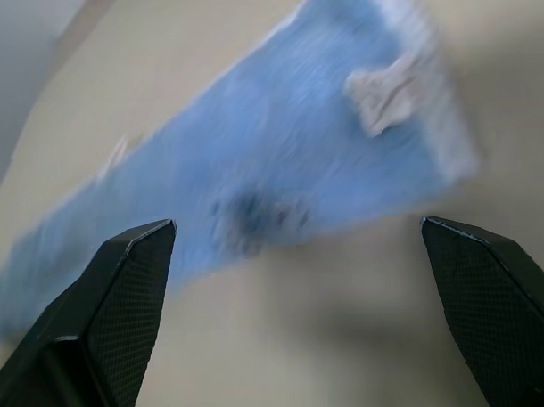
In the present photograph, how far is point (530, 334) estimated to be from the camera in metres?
0.06

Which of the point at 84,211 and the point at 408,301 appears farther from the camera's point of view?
the point at 84,211

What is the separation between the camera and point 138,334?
0.237ft

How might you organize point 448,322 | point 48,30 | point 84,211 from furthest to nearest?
point 48,30 > point 84,211 > point 448,322

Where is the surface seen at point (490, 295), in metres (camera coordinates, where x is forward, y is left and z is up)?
(0.071, -0.044, -0.018)

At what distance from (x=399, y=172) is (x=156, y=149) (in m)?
0.16

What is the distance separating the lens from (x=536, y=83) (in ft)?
0.29

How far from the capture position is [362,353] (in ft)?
0.33

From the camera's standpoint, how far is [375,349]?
9.7 cm

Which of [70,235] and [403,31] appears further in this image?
[70,235]

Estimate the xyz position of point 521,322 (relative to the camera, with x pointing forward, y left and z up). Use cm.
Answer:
(6.4, -4.5, -2.2)

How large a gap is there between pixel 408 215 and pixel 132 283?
75 mm

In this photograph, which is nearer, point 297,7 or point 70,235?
point 297,7

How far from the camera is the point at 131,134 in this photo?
0.844 ft

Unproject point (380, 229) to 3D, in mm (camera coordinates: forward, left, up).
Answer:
(105, -32, -8)

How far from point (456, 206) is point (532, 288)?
34 mm

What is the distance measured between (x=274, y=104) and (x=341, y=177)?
0.176ft

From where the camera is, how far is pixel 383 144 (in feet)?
0.35

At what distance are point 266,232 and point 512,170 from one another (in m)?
0.08

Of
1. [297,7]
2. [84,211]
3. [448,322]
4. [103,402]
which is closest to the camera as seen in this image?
[103,402]

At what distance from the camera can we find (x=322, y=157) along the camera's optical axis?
12.3 cm

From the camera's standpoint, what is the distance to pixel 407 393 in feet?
0.29
